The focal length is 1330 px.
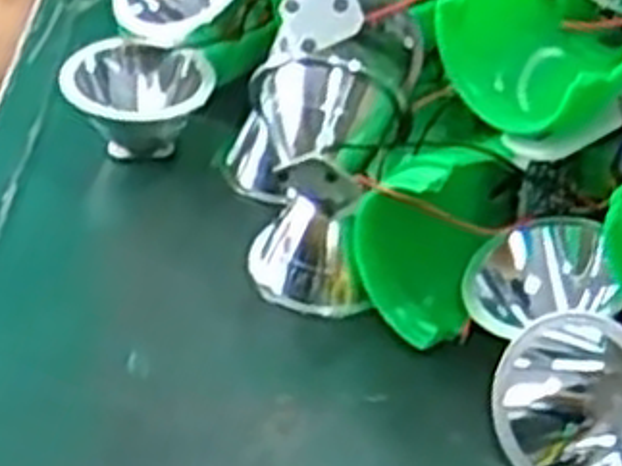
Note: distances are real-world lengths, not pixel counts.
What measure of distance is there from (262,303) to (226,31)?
100 millimetres

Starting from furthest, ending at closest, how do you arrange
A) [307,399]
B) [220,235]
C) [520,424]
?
[220,235] → [307,399] → [520,424]

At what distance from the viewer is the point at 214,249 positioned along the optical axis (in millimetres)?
385

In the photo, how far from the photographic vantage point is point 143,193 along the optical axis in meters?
0.41

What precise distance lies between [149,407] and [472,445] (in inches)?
3.18

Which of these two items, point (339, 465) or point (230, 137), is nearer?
point (339, 465)

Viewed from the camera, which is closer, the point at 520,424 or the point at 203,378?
the point at 520,424

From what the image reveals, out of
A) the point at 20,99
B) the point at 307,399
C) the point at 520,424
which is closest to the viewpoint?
the point at 520,424

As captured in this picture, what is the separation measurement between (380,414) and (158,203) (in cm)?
11.0

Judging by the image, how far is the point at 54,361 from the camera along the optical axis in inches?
13.65

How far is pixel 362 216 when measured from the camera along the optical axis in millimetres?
356

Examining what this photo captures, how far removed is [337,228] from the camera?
0.37 meters

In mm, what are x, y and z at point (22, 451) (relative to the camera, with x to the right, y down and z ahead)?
(-68, 52, 318)

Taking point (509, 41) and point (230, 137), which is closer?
point (509, 41)

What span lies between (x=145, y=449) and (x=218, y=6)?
15.9cm

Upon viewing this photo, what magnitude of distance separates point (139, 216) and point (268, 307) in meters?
0.06

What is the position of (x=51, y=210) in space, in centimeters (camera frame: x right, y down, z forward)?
(-7.6, -0.6, 39.8)

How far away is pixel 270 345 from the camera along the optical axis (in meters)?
0.35

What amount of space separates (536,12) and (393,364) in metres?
0.10

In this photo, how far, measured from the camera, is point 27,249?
0.38 m

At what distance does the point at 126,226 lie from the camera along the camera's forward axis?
0.40 meters

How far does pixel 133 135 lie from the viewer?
0.39m

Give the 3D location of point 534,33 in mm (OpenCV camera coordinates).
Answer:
(61, -54, 360)
